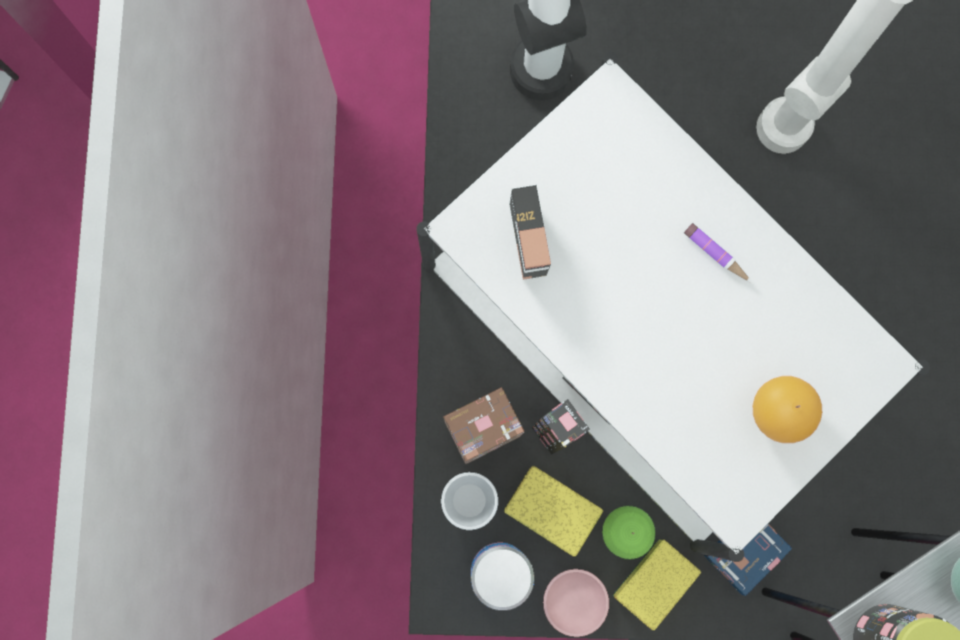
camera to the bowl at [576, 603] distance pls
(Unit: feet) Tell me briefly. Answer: Close to 4.6 ft.
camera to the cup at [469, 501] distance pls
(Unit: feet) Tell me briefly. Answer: Close to 4.6 ft.
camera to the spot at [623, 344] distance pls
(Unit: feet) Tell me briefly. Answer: Close to 4.1 ft.
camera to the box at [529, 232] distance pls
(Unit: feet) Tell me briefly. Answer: Close to 3.9 ft.
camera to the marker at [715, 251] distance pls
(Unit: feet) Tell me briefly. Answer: Close to 4.1 ft.
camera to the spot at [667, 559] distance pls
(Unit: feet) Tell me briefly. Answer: Close to 4.5 ft.
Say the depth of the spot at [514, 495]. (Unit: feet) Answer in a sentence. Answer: The depth is 4.5 ft.
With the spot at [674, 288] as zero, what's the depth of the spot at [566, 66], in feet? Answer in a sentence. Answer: The spot at [566, 66] is farther by 0.7 ft.
